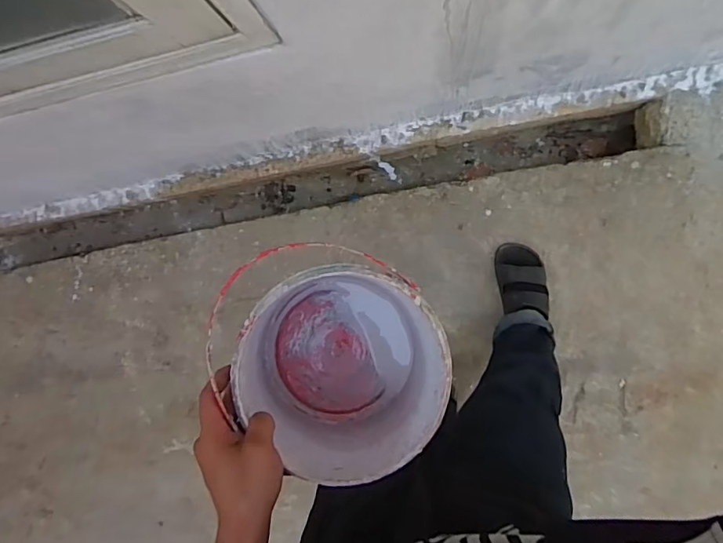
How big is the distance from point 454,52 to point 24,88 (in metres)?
0.655

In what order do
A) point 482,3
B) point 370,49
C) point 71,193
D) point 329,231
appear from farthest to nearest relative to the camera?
point 71,193
point 329,231
point 370,49
point 482,3

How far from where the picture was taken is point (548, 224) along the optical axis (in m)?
1.250

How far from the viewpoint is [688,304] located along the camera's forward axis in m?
1.224

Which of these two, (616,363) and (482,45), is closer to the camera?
(482,45)

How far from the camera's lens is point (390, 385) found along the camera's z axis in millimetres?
609

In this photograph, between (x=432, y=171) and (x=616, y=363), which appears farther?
(x=432, y=171)

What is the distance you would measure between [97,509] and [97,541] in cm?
10.3

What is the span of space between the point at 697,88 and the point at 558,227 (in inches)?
17.72

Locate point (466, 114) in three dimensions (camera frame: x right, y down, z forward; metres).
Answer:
(0.259, -0.385, 1.252)

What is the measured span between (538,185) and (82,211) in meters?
1.252

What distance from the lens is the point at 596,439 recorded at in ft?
4.186

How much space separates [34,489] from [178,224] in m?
0.887

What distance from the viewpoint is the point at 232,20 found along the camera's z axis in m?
0.624

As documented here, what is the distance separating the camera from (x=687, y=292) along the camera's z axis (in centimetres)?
122.1

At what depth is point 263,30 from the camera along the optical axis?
26.02 inches

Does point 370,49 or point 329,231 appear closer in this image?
point 370,49

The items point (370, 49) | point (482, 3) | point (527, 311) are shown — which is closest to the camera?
point (482, 3)

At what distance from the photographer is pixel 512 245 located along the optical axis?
126.1 cm

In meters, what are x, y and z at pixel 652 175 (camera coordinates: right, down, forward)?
(0.691, -0.229, 1.215)

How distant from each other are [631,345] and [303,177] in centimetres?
97.2

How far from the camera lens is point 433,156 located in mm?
1421

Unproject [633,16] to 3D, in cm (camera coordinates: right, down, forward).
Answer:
(45.8, -42.8, 85.8)
